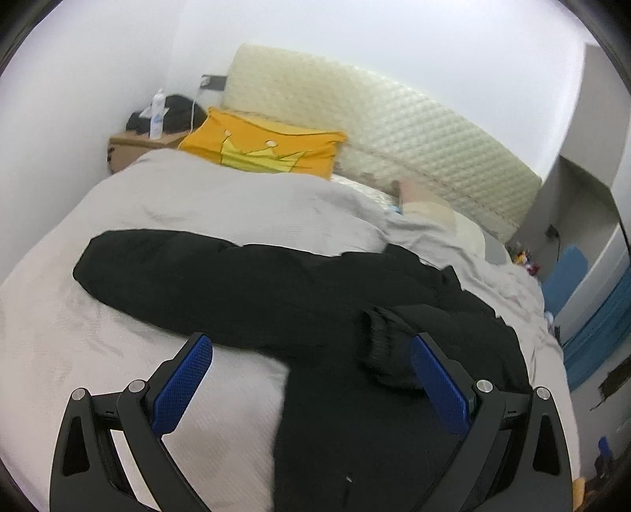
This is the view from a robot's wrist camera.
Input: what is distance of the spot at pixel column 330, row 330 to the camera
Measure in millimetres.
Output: 337 mm
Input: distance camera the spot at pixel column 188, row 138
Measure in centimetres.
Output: 75.8 cm
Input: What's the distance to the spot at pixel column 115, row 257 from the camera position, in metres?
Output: 0.306 m
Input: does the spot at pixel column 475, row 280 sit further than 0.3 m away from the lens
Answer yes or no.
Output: yes
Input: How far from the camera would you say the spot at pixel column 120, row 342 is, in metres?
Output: 0.261 m
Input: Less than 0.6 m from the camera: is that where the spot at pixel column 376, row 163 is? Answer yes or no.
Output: no
